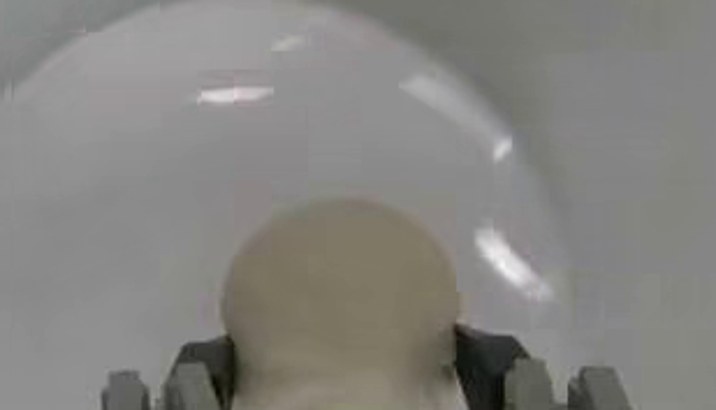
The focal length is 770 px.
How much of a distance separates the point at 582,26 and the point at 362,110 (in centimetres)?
14.6

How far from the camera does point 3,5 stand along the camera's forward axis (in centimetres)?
33.8

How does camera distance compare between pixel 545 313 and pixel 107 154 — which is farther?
pixel 545 313

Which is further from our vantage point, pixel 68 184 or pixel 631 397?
pixel 631 397

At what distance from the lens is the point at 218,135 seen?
36.2 centimetres

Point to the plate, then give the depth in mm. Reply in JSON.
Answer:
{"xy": [33, 316], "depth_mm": 338}

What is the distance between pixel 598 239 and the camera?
436 millimetres

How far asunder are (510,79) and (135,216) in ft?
0.696

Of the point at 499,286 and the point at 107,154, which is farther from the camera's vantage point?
the point at 499,286

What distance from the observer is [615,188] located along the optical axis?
440 mm

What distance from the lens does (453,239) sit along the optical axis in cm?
40.0

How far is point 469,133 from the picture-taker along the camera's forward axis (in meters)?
0.389

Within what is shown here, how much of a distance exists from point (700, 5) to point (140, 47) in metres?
0.328

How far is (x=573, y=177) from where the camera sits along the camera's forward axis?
43.1cm

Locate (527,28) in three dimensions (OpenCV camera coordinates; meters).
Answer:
(0.093, -0.097, 0.423)

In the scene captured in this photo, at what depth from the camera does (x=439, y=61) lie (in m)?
0.406

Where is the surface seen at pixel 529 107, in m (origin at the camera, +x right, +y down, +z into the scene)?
(0.093, -0.054, 0.423)

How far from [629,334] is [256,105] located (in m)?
0.248
